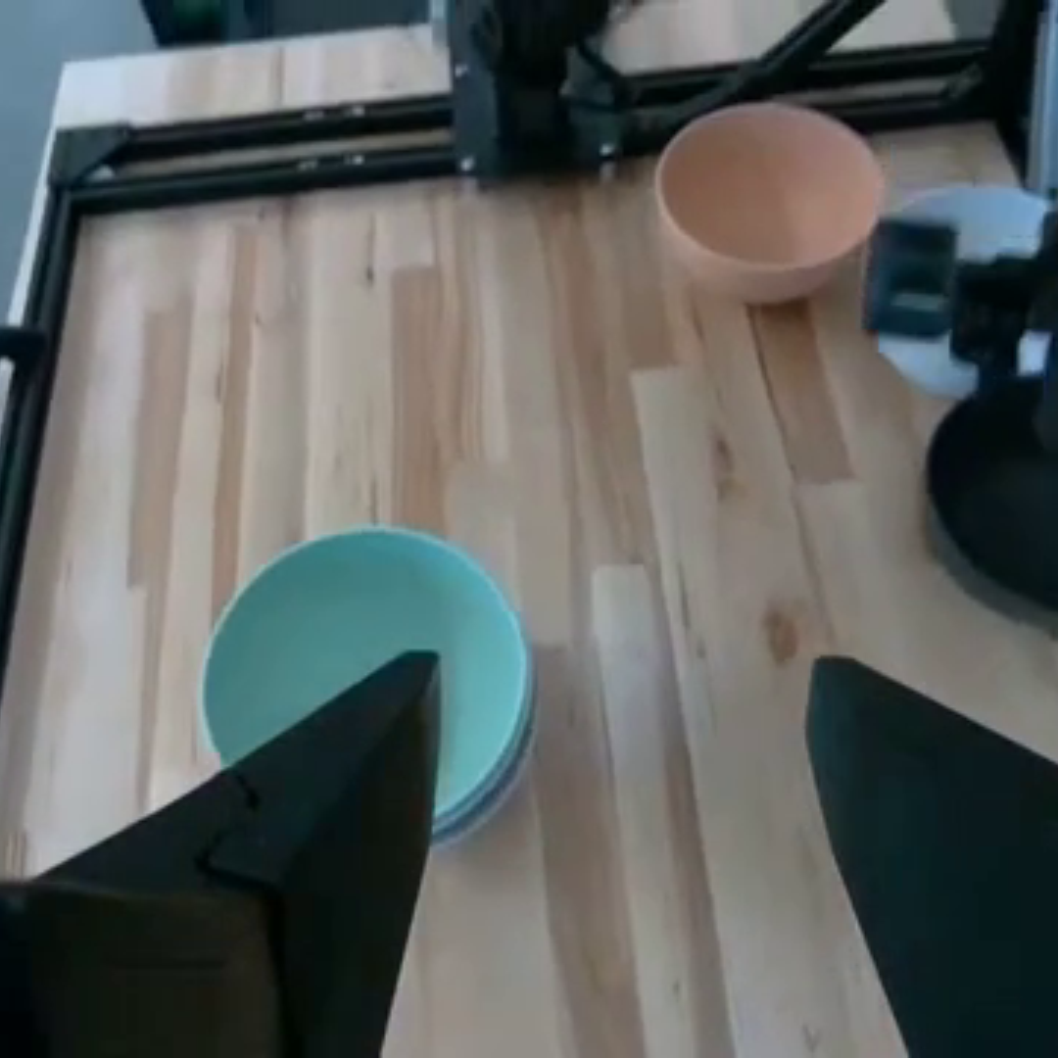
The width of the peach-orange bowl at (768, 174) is 15.0 centimetres.
